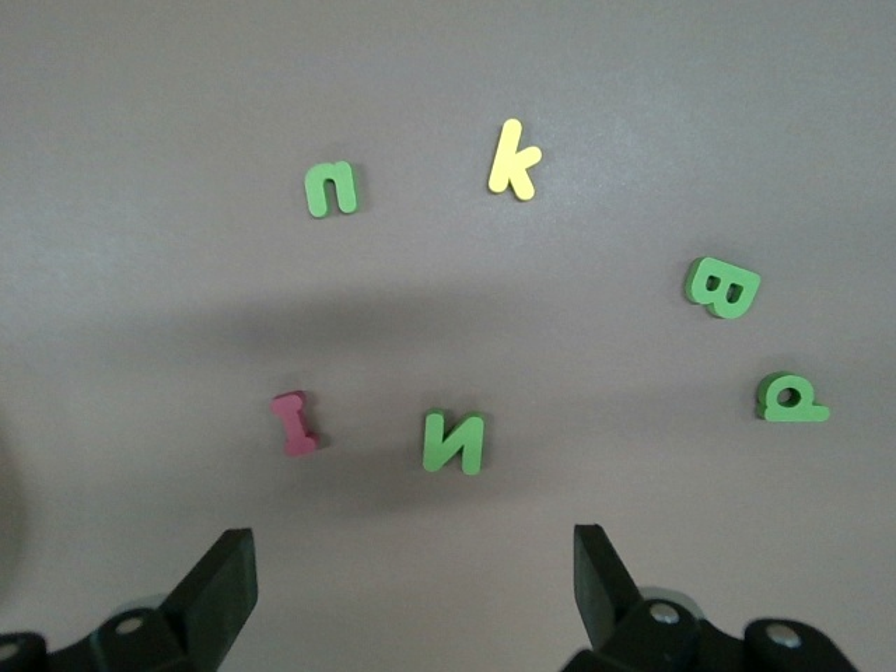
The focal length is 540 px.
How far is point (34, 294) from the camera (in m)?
0.28
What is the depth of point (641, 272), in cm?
26.7
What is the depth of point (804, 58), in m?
0.25
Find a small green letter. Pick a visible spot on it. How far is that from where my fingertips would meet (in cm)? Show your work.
Where the fingertips would meet: at (414, 535), depth: about 16.4 cm
Small green letter: at (720, 286), depth: about 26.0 cm
Forward = object depth - fingertip depth = 26.0 - 16.4 = 9.6 cm
Right of the fingertips: about 14.1 cm
Down from the fingertips: about -8.5 cm
Total distance = sqrt(forward^2 + right^2 + down^2) = sqrt(9.6^2 + 14.1^2 + (-8.5)^2) = 19.1 cm
